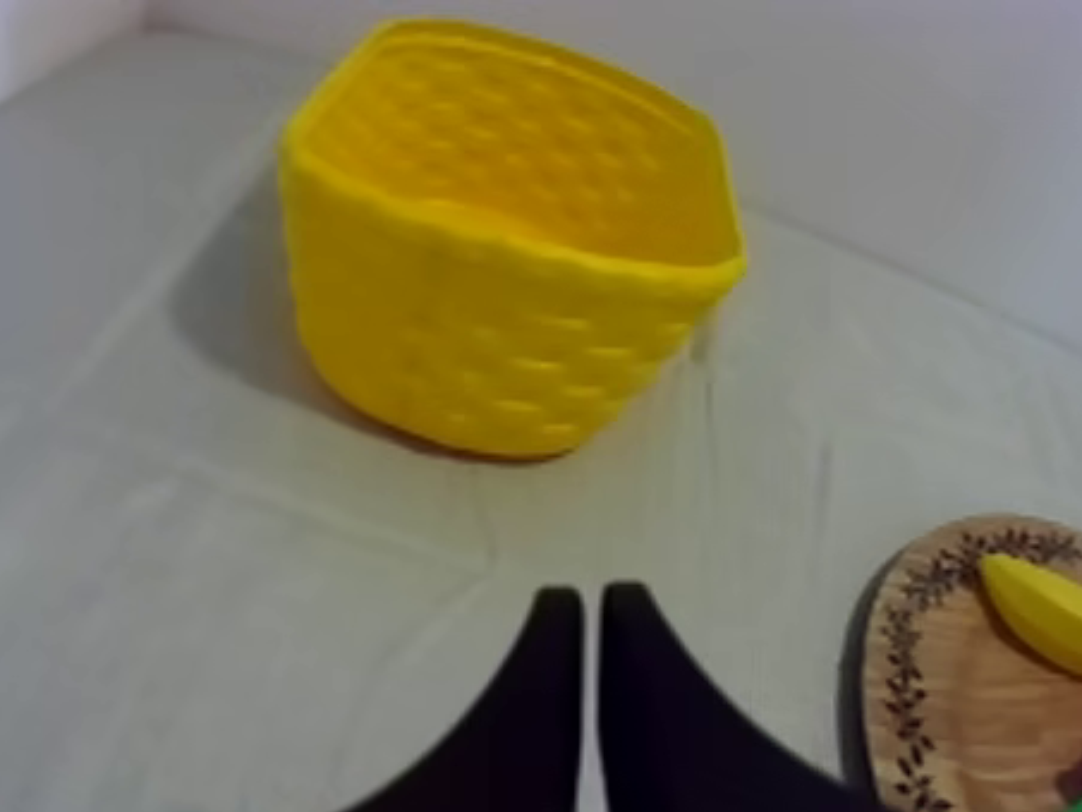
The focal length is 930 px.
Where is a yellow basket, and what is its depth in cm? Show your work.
Position in the image: (487, 310)
Edges: (280, 165), (698, 319)
Span in the image = sqrt((698 - 280)**2 + (319 - 165)**2) = 445 px
Actual span ~ 17.3 cm
Distance = focal length * actual span / span in the image = 930 * 17.3 / 445 = 36.2 cm
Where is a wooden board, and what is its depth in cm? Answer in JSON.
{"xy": [989, 726], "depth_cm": 37.4}
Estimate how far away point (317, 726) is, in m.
0.29
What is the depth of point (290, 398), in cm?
40.2
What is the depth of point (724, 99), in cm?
63.4
